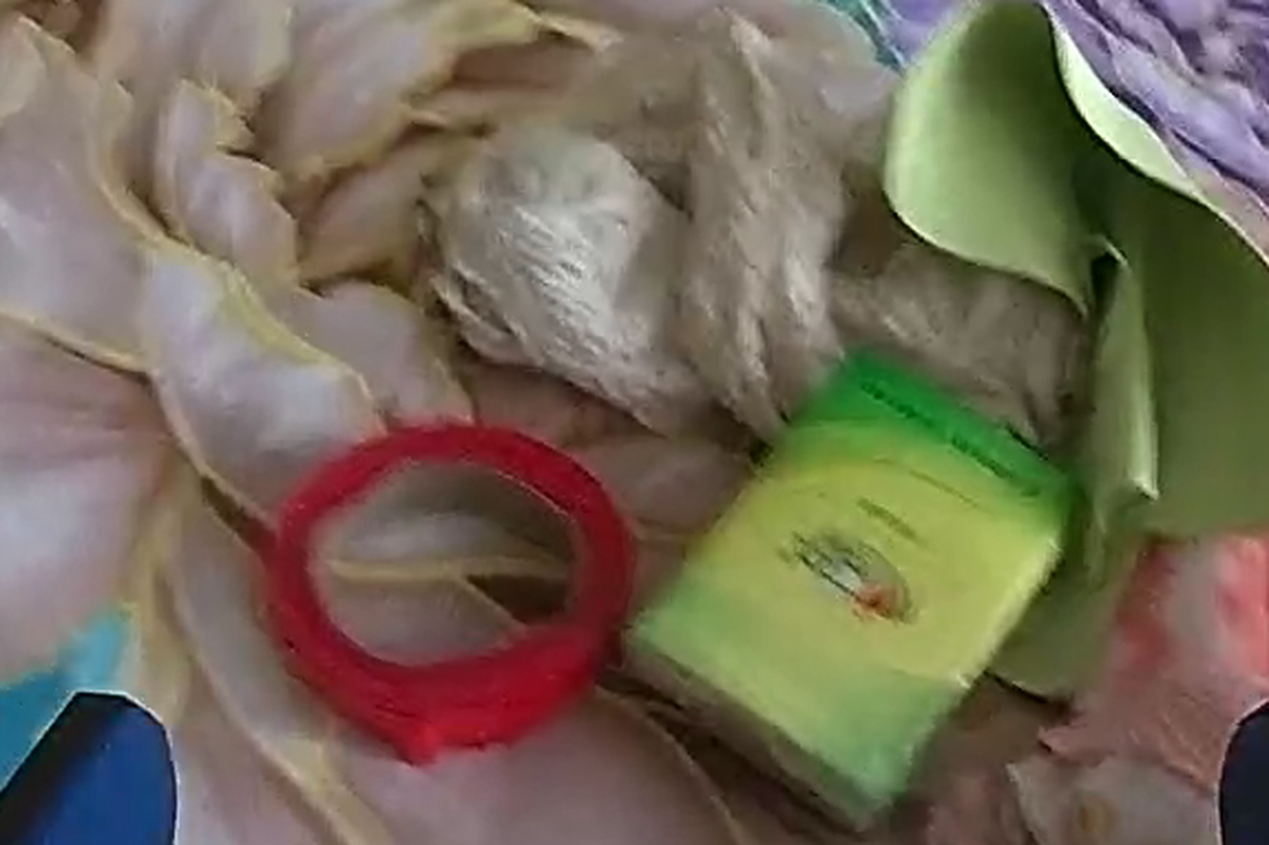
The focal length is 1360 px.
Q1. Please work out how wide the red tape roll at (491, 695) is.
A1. Approximately 0.057 m

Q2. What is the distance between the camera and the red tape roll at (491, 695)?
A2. Approximately 0.197 m

